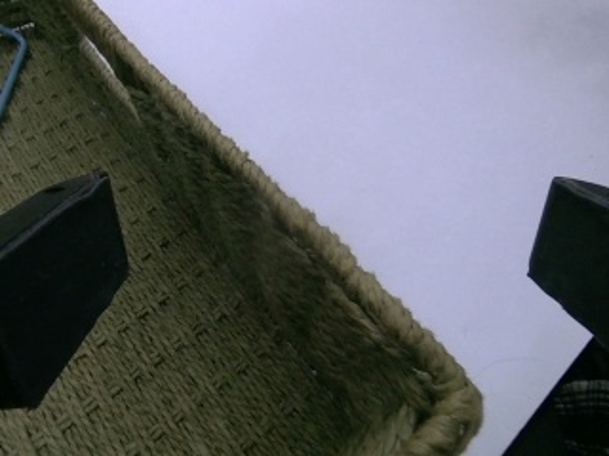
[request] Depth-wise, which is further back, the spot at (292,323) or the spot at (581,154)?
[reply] The spot at (581,154).
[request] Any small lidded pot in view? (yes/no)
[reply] No.
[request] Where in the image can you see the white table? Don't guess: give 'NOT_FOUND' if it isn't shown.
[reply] (432,122)
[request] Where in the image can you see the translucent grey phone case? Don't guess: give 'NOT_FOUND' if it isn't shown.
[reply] NOT_FOUND
